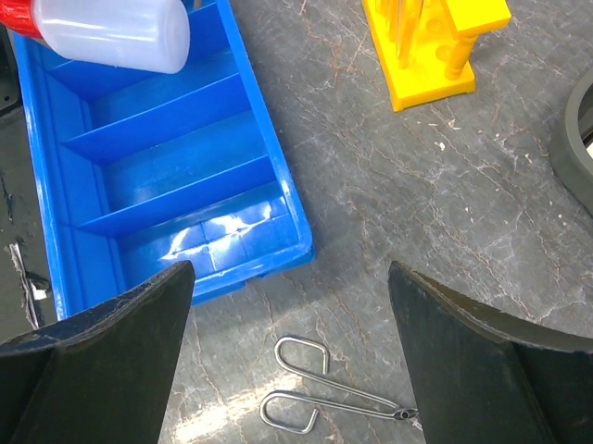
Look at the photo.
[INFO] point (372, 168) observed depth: 0.346 m
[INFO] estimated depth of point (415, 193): 0.335 m
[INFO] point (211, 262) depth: 0.345 m
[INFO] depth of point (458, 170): 0.334 m
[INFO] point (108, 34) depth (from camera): 0.276 m
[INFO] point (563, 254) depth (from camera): 0.306 m
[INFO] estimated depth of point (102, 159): 0.370 m
